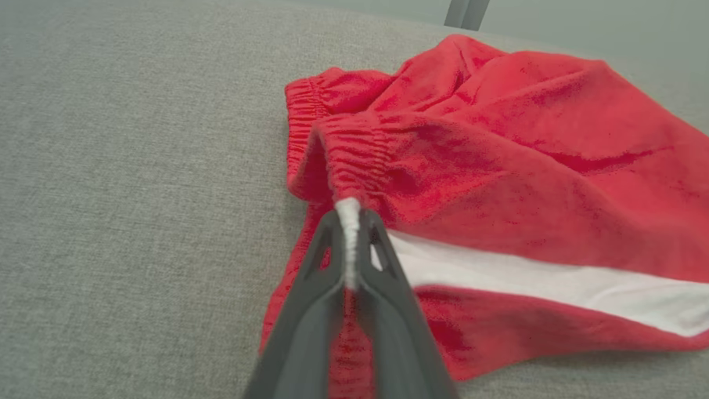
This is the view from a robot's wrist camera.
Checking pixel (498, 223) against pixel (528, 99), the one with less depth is pixel (498, 223).
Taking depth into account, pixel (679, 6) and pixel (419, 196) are 785 millimetres apart.
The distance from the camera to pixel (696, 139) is 211 millimetres.
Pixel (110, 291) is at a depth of 138 millimetres.
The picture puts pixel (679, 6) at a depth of 637 millimetres.
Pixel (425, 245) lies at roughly 141 millimetres from the camera.
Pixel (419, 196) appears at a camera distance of 141 millimetres.
